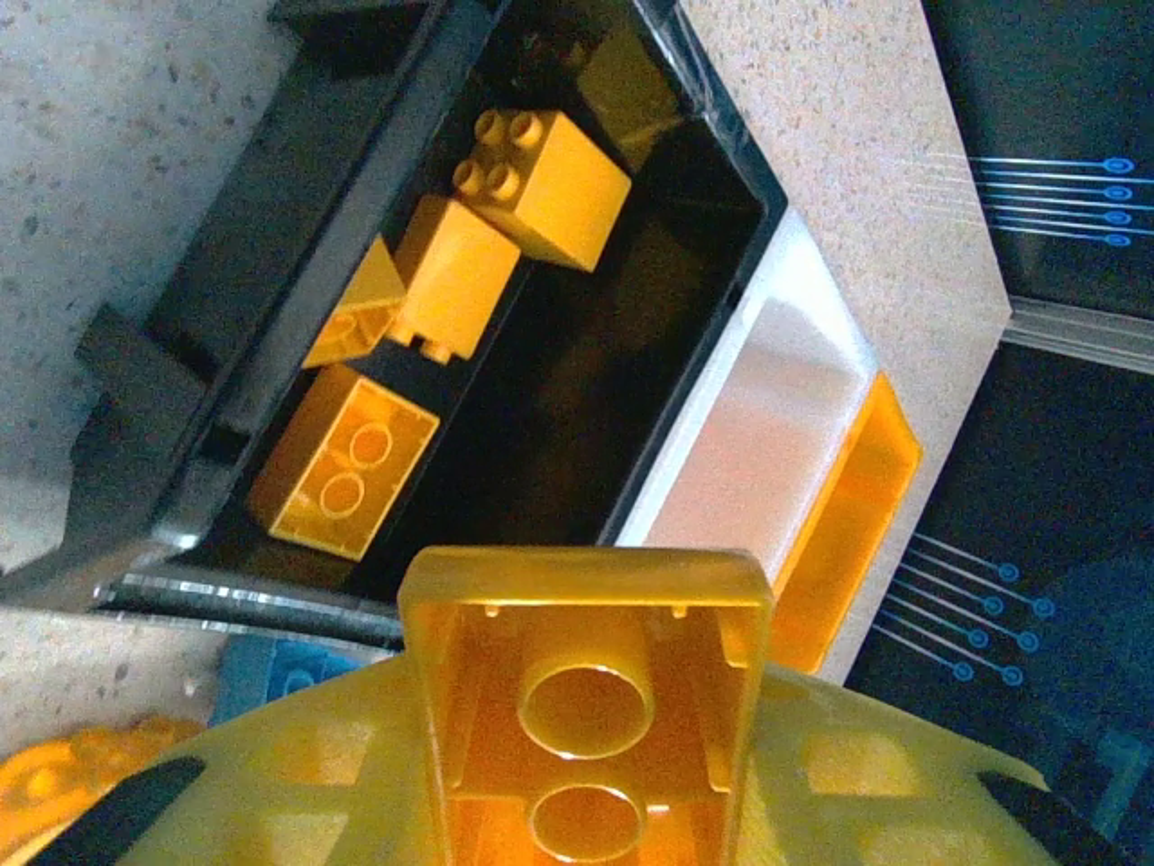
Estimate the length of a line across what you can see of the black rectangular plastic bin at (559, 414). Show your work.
Physical size: about 13.1 cm
Edge pixels: (199, 229), (650, 465)
Size in the image = sqrt((650 - 199)^2 + (465 - 229)^2) = 509 px
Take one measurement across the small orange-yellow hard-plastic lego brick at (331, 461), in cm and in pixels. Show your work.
Physical size: about 3.6 cm
Edge pixels: (284, 434), (393, 498)
Size in the image = sqrt((393 - 284)^2 + (498 - 434)^2) = 126 px
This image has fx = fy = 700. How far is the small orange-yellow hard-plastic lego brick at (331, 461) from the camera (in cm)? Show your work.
Depth = focal length * physical size / size in the image = 700 * 3.6 / 126 = 20.0 cm
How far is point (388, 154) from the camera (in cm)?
11.8
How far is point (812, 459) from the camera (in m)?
0.299
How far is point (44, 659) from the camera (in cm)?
17.9
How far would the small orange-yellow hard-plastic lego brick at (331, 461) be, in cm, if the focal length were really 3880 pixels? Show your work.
Depth = focal length * physical size / size in the image = 3880 * 3.6 / 126 = 110.9 cm
